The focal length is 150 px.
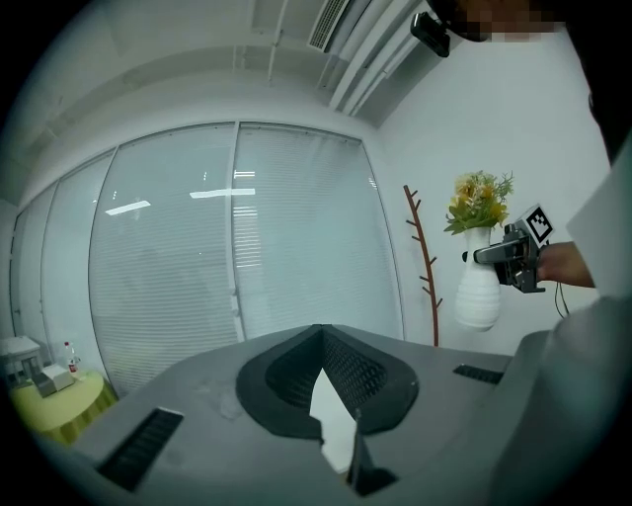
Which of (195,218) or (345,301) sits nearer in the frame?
(195,218)

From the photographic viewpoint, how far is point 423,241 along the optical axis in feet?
2.813

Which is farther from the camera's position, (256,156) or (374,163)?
(374,163)

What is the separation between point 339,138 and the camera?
41.39 inches

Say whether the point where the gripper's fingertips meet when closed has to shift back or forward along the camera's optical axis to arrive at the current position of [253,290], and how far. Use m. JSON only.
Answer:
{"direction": "forward", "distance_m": 0.573}

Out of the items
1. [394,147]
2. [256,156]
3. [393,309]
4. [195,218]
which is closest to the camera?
[195,218]

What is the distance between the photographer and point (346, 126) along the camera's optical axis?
1084 millimetres

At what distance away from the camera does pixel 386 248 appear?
101.5cm

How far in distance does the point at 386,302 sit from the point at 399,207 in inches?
30.64

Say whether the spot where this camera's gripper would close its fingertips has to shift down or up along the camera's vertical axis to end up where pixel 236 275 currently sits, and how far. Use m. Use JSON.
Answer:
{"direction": "down", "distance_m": 0.057}

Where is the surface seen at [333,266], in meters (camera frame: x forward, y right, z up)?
(0.849, 0.095, -0.080)

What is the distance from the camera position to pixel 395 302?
0.976 m

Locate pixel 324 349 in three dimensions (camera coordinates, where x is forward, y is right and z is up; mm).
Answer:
(95, 5, -69)

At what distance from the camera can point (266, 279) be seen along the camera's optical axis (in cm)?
71.3

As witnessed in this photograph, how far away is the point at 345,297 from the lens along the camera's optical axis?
84.4cm

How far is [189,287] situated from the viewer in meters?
0.568

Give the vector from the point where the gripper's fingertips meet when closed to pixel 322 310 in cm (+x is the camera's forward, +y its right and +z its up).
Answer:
(67.6, 2.3, -26.7)

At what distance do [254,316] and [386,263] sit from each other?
0.896m

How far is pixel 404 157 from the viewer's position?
1052 millimetres

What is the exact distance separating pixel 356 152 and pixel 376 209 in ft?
1.717

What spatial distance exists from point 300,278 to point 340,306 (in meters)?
0.287

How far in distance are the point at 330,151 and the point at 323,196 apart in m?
0.415

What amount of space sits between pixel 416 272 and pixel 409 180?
2.509ft

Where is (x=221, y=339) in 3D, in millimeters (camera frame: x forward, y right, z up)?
(581, -454, -416)

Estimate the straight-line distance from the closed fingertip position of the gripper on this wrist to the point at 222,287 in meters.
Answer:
0.699

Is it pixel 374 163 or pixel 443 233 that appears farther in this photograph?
pixel 374 163

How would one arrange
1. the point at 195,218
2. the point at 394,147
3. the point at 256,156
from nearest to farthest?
the point at 195,218, the point at 256,156, the point at 394,147
